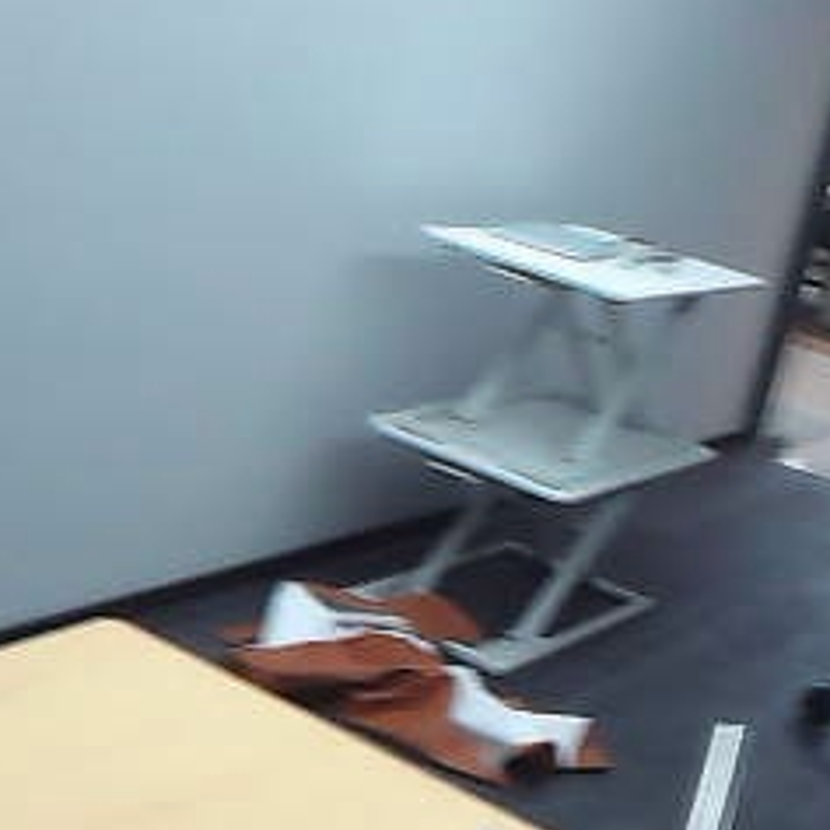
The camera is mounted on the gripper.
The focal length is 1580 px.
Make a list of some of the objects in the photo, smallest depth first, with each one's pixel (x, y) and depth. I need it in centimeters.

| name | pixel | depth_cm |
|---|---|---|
| brown and white cloth | [383, 667] | 256.5 |
| white folding laptop stand | [586, 453] | 302.8 |
| silver laptop | [579, 243] | 307.9 |

